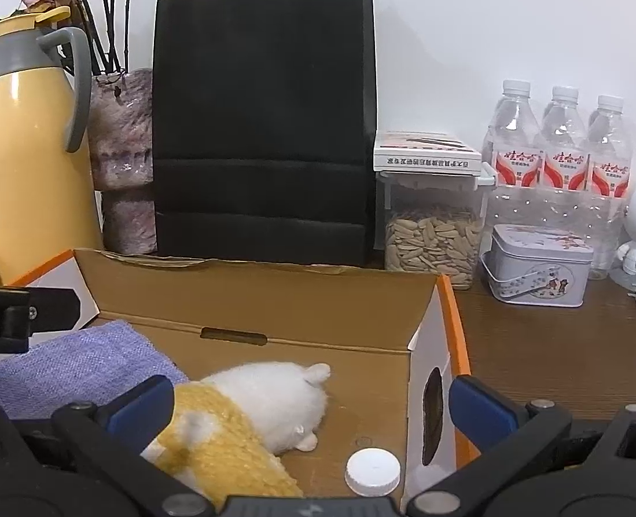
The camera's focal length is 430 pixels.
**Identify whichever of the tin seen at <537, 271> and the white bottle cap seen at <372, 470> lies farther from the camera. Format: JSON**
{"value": "tin"}

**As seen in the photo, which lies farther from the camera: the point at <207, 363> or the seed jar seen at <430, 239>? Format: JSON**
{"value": "seed jar seen at <430, 239>"}

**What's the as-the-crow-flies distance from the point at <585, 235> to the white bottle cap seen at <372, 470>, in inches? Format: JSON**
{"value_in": 16.0}

